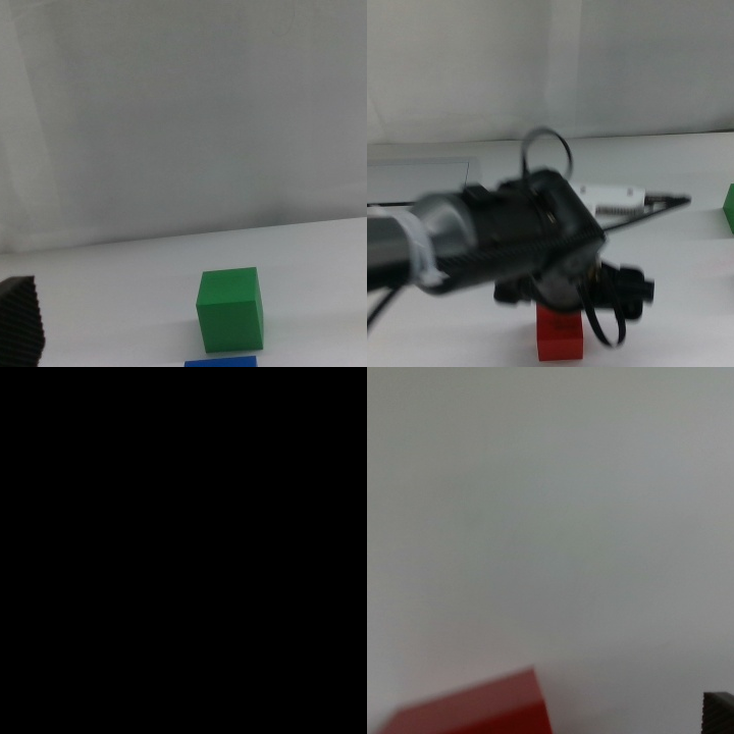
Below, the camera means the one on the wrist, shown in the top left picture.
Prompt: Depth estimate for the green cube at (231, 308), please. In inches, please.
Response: 14.6 in.

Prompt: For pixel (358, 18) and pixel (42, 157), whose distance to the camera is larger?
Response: Pixel (42, 157).

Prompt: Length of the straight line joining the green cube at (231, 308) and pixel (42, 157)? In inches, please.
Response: 13.5 in.

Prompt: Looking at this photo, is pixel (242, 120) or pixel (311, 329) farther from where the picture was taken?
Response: Pixel (242, 120).

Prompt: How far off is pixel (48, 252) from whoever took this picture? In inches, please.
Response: 25.7 in.

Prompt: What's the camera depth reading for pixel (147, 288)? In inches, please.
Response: 20.2 in.

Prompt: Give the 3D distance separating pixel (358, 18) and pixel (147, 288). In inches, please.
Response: 15.1 in.

